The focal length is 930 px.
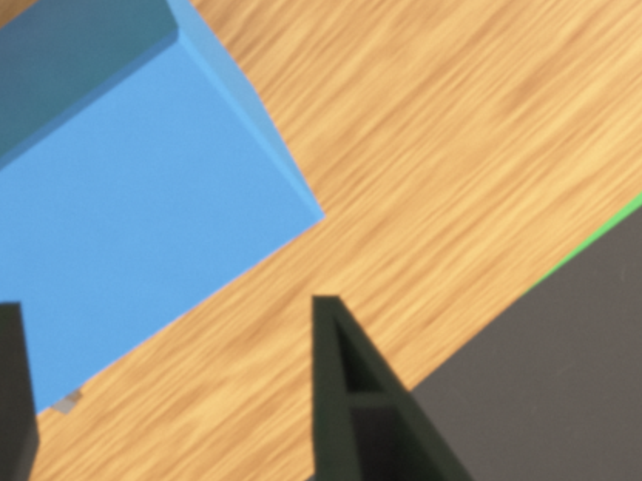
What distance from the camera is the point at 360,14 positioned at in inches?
8.99

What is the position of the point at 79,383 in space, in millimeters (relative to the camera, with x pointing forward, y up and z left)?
(182, -28, 48)

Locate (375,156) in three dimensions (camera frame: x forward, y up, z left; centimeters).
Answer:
(25.3, 2.3, -1.5)

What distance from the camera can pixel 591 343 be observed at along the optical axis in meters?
1.389

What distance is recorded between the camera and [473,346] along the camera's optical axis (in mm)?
1322

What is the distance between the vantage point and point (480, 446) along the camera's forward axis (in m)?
1.446

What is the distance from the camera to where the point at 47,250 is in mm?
164

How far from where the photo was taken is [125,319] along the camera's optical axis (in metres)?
0.177

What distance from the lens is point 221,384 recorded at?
0.282 m

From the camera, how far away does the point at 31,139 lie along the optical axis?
0.500 feet

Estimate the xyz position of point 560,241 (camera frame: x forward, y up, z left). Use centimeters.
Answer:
(28.9, 0.0, -7.4)

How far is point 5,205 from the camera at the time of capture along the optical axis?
157 millimetres
